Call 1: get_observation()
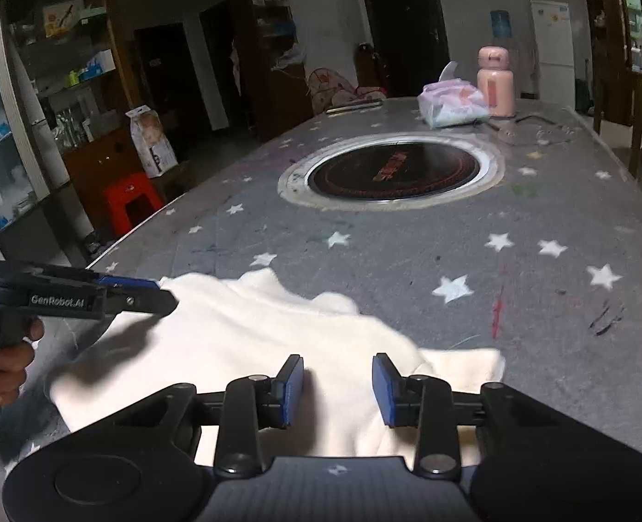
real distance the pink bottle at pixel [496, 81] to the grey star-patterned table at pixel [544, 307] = 55.4 centimeters.
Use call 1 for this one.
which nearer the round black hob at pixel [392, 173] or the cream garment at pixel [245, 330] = The cream garment.
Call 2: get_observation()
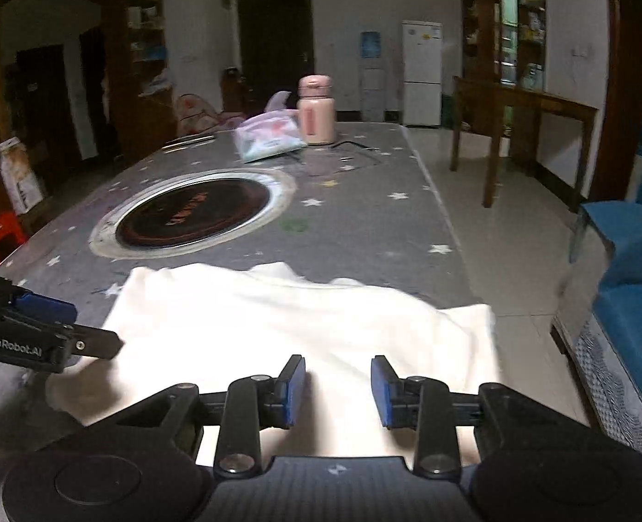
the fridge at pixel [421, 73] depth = 360.3 centimeters.
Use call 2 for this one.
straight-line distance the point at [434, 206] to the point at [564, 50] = 248.5 centimeters.
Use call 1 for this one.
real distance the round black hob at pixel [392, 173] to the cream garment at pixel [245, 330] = 30.8 centimeters.
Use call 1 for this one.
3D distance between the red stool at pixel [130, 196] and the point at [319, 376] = 199.3 centimeters.
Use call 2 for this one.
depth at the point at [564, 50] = 163.3 centimeters.
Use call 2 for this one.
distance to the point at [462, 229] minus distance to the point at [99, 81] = -165.3 centimeters.
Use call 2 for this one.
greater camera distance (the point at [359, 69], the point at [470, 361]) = The point at [359, 69].
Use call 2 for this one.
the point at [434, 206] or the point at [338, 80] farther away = The point at [338, 80].
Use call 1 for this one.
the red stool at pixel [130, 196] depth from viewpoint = 174.4 centimeters.
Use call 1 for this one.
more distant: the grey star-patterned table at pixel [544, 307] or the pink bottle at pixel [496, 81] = The pink bottle.
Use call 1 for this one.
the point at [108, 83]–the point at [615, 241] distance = 271.6 centimeters.
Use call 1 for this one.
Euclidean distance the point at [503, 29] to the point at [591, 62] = 120.6 centimeters.
